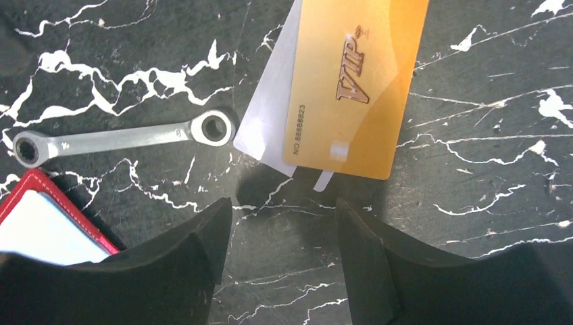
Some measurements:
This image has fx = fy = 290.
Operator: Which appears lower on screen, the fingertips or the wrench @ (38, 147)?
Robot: the fingertips
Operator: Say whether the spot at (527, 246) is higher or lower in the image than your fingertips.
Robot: lower
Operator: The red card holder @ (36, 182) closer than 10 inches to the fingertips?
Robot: yes
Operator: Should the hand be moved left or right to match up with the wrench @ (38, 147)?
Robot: left
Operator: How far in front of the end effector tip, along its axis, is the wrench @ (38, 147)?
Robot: 0.037 meters
